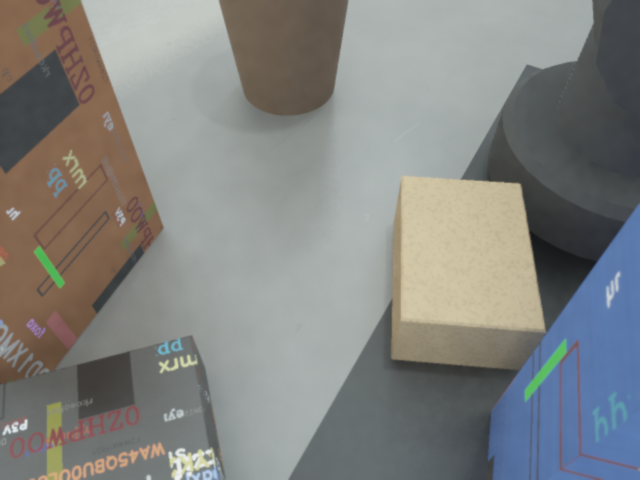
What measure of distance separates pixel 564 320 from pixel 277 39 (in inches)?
7.08

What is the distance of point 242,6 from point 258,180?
0.256ft

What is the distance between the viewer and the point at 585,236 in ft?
0.746

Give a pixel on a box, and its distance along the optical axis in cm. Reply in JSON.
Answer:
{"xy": [463, 275], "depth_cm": 19.8}

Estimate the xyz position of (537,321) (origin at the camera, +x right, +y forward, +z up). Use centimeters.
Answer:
(7.3, 18.7, -2.7)

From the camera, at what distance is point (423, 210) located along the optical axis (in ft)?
0.707

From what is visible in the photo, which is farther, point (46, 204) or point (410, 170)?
point (410, 170)

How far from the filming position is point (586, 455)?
111mm

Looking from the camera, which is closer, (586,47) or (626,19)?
(626,19)

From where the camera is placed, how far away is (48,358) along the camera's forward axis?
0.670 feet

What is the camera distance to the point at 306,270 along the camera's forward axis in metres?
0.238

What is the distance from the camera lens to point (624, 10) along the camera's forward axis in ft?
0.531

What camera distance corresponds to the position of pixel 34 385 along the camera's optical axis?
0.177m

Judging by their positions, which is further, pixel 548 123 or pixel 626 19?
pixel 548 123

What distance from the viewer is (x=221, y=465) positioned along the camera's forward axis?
0.598 ft

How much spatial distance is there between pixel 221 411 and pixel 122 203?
0.288ft

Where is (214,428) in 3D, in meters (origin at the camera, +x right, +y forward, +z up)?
(-0.036, 0.189, -0.064)

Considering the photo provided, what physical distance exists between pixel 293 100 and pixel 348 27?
9.0 cm
